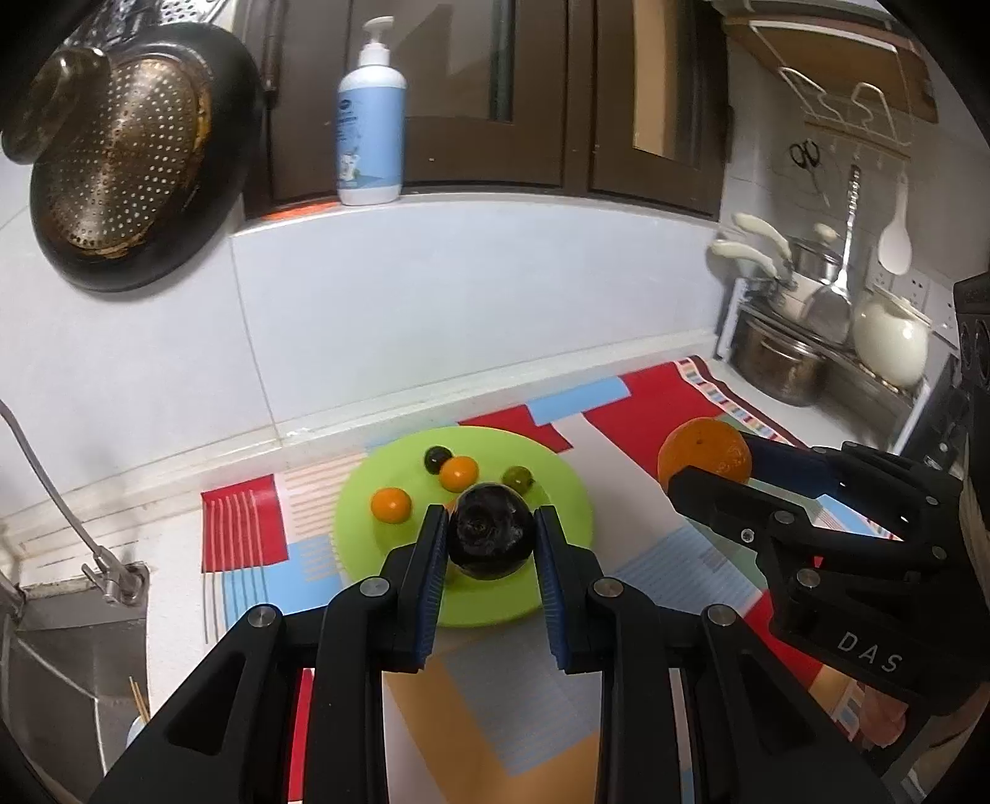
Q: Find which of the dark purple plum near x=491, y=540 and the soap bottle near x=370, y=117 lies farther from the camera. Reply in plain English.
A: Checking the dark purple plum near x=491, y=540 against the soap bottle near x=370, y=117, the farther from the camera turns out to be the soap bottle.
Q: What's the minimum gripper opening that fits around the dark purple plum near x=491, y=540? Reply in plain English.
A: The estimated width of the dark purple plum near x=491, y=540 is 2.6 centimetres.
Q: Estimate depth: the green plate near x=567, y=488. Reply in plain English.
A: The distance between the lens and the green plate near x=567, y=488 is 33.6 centimetres.
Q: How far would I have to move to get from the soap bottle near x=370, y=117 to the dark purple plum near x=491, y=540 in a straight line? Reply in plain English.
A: The actual distance between the soap bottle near x=370, y=117 and the dark purple plum near x=491, y=540 is close to 32.0 centimetres.
